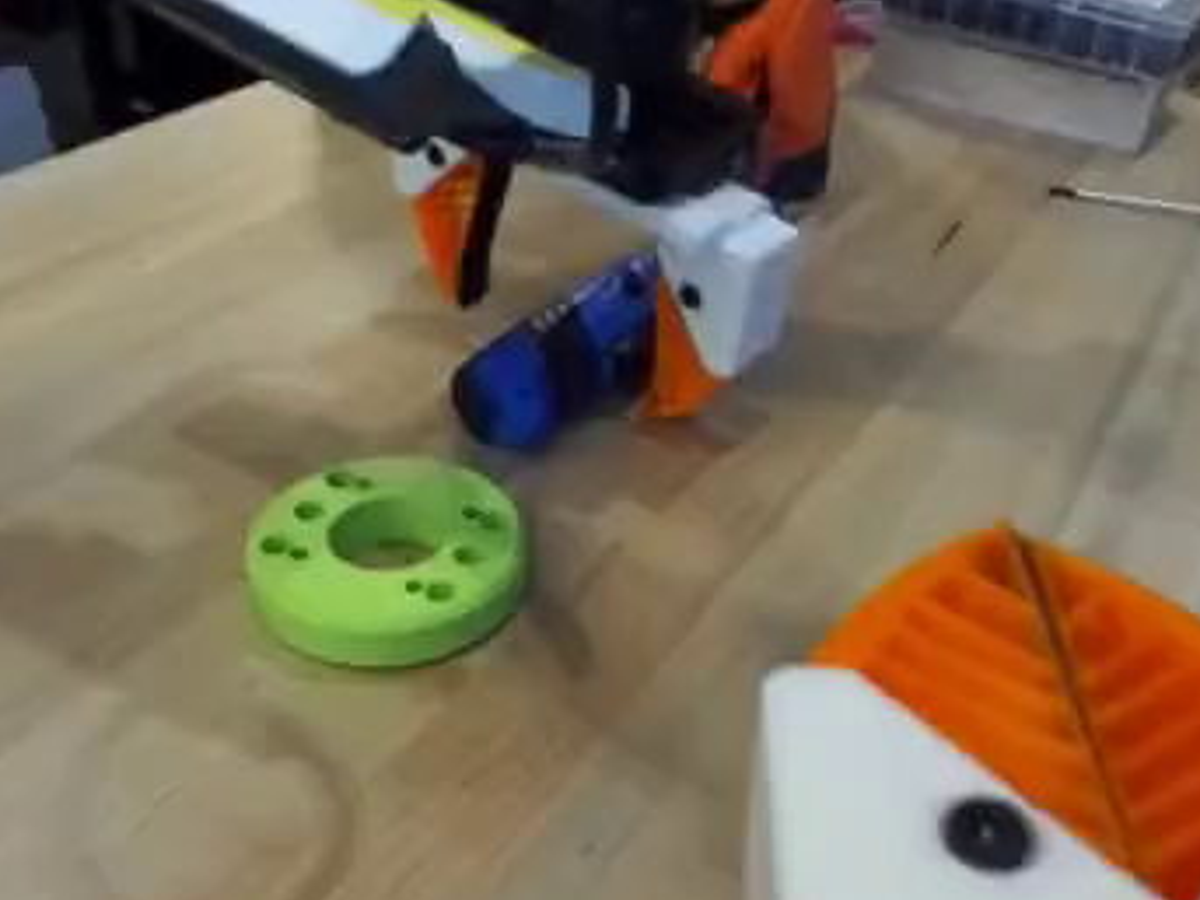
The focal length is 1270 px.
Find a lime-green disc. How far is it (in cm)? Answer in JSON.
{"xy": [390, 537], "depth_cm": 43.4}
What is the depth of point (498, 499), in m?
0.432
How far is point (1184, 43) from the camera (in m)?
0.755
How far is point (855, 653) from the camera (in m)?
0.146
